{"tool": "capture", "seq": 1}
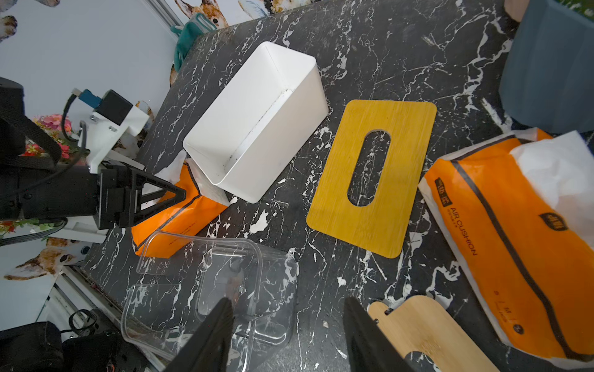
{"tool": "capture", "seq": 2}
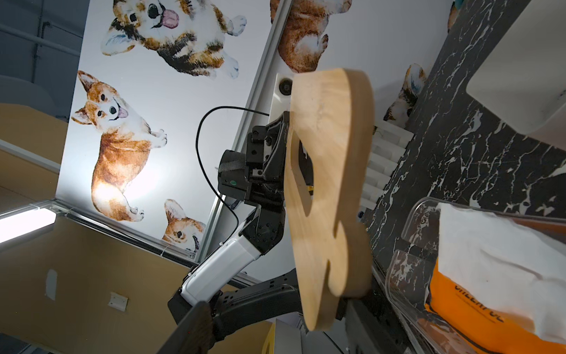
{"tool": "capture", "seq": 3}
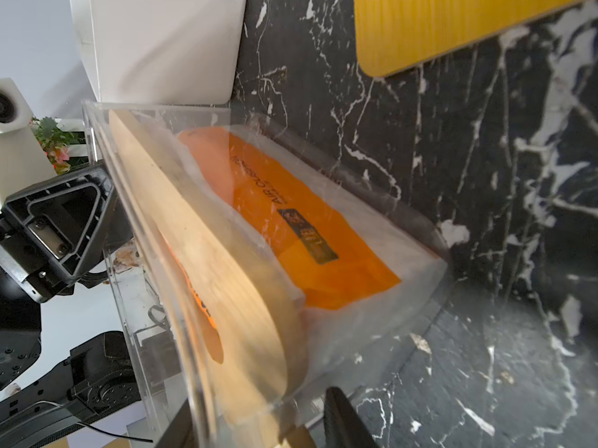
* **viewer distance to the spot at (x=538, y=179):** 10.2cm.
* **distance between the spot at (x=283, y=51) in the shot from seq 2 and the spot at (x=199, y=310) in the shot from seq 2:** 70.7cm.
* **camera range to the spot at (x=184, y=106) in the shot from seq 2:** 72.3cm.
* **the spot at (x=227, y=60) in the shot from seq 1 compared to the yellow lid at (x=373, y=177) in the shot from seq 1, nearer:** The yellow lid at (x=373, y=177) in the shot from seq 1.
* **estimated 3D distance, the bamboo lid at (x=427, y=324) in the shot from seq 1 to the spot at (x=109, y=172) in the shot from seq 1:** 39.3cm.
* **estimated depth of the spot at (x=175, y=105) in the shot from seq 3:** 20.2cm.
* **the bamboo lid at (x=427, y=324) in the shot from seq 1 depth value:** 21.3cm.
